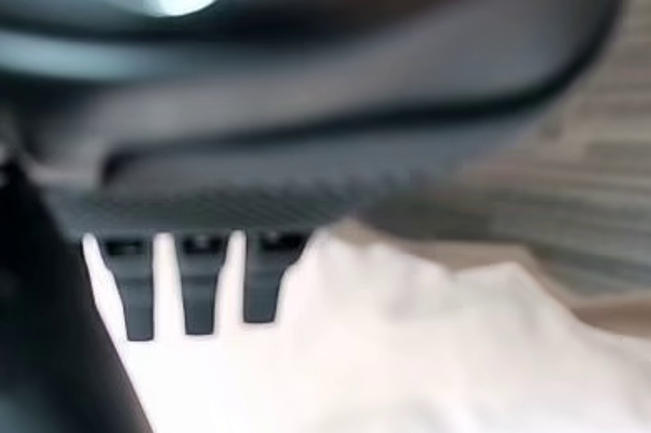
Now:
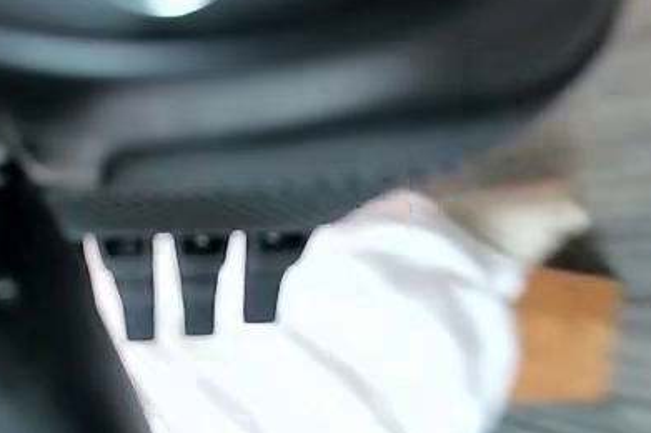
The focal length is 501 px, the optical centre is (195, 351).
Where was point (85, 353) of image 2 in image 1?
on the gripper
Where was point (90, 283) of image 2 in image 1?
on the gripper
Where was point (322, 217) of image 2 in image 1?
on the gripper
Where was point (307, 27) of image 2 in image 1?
on the gripper
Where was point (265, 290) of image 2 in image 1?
on the gripper
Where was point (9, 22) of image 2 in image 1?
on the gripper
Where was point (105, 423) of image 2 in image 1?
on the gripper
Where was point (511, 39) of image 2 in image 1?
on the gripper
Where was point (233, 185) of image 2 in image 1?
on the gripper
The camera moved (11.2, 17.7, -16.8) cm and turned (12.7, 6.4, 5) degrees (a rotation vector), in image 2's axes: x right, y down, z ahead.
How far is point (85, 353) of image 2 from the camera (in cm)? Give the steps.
Match in image 1: it moves with the camera, so can't triangulate
Depth by eye ≈ 6.0 cm
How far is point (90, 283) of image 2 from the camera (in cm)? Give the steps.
Match in image 1: it moves with the camera, so can't triangulate
Depth by eye ≈ 6.4 cm
